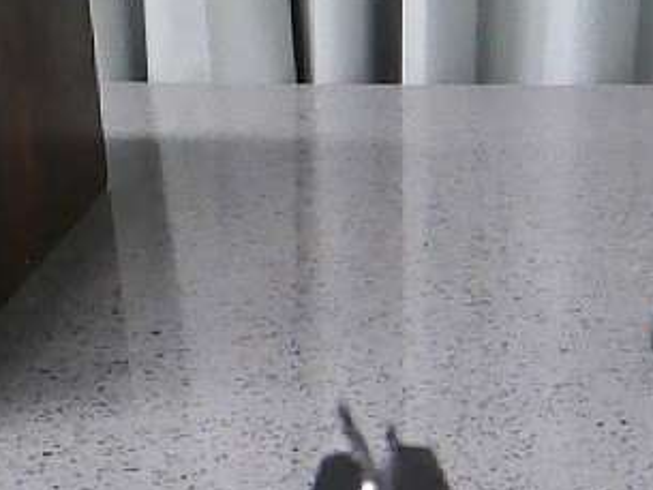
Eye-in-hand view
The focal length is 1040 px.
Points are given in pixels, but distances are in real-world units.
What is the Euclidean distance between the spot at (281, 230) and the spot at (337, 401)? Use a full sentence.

Taking depth into account, the spot at (281, 230) and the spot at (337, 401) are 0.159 metres apart.

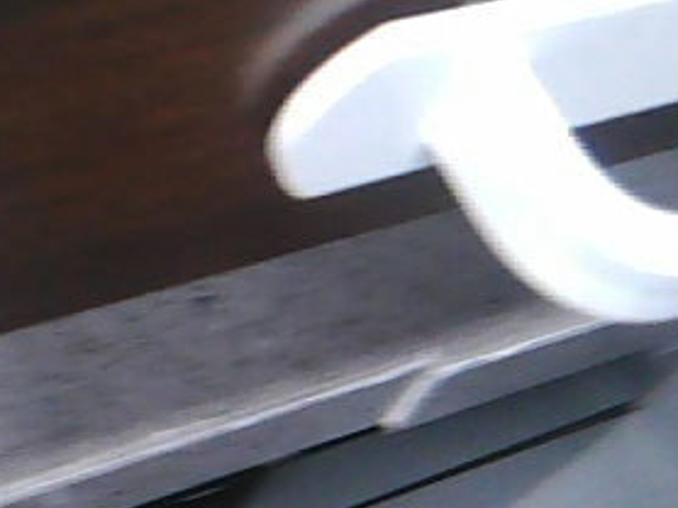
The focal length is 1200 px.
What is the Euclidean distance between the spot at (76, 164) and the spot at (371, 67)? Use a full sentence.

Taking depth into account, the spot at (76, 164) and the spot at (371, 67) are 0.032 metres apart.

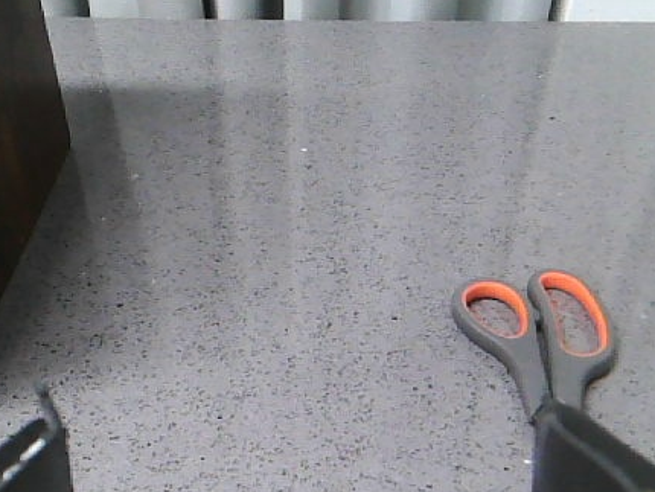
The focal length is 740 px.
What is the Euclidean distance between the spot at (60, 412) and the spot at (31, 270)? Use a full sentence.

Taking depth into account, the spot at (60, 412) and the spot at (31, 270) are 0.108 metres apart.

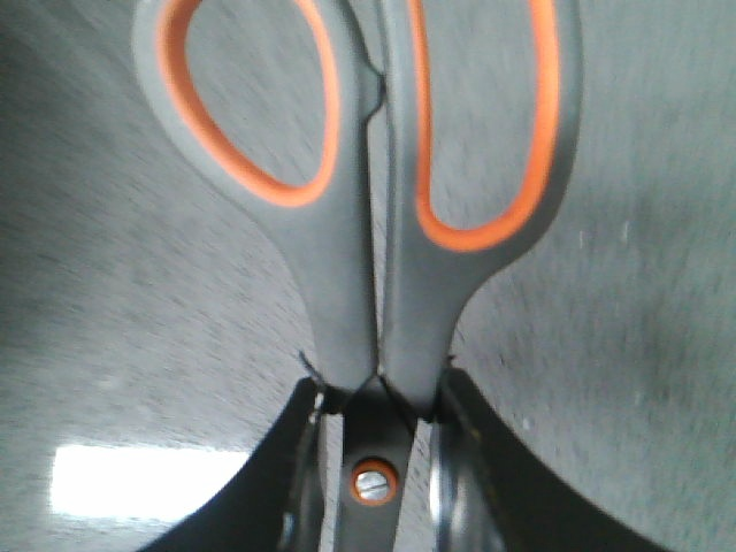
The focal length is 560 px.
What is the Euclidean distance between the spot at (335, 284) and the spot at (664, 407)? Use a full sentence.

Taking depth into account, the spot at (335, 284) and the spot at (664, 407) are 0.271 metres apart.

